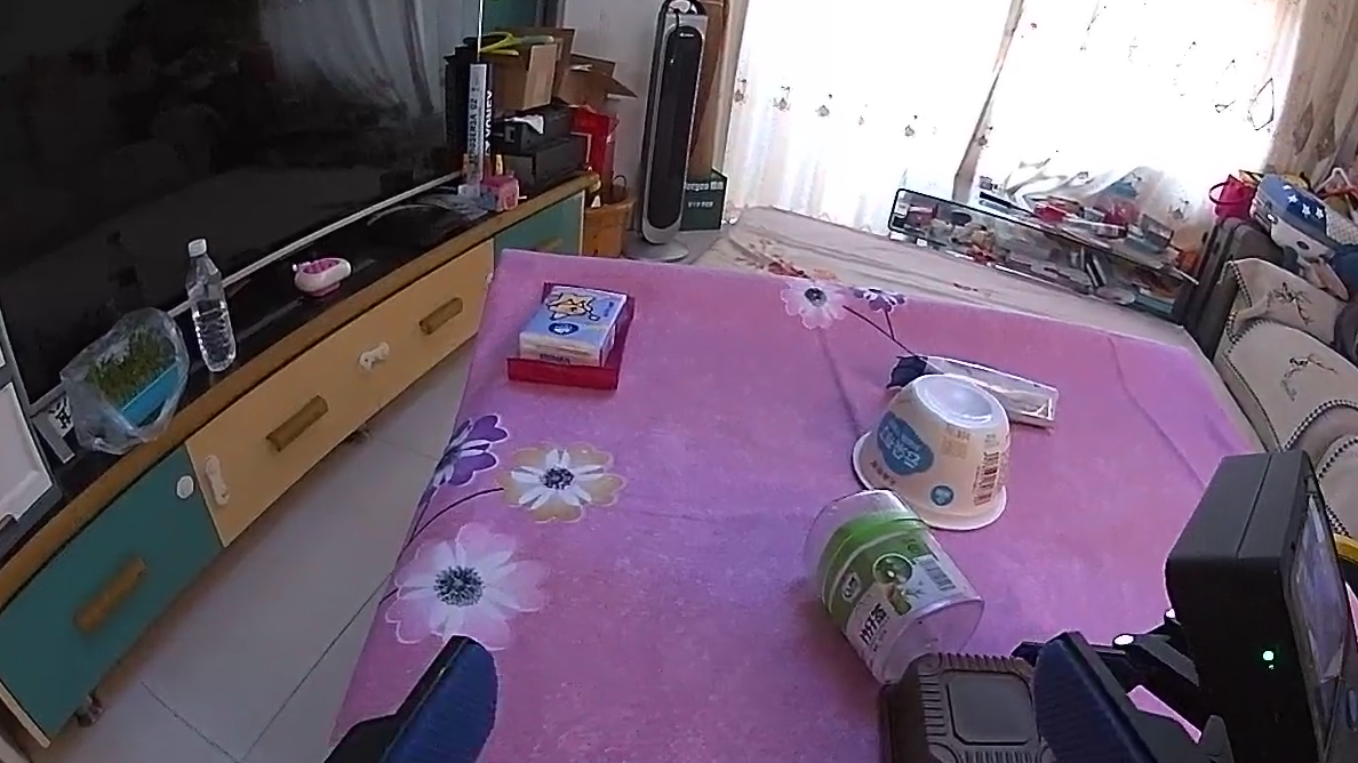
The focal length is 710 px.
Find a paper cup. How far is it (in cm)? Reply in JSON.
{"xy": [936, 450], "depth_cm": 35.4}
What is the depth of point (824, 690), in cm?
27.3
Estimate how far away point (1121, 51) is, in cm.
220.1
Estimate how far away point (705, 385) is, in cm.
44.2
